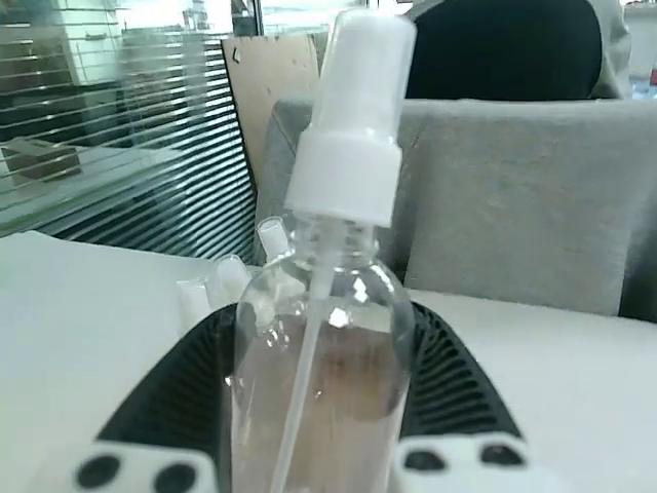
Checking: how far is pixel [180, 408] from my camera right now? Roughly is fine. Its depth is about 9cm.
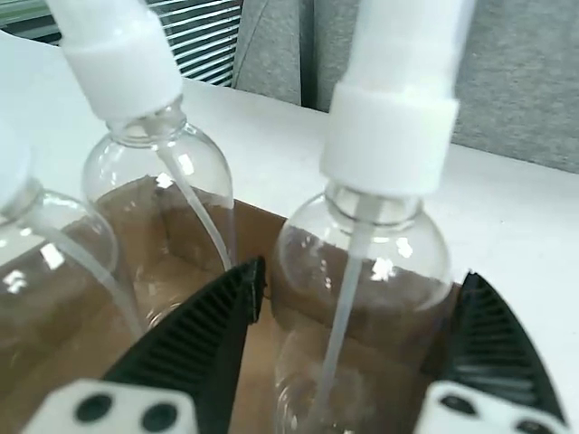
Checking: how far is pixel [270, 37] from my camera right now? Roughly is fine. Its depth is about 34cm.
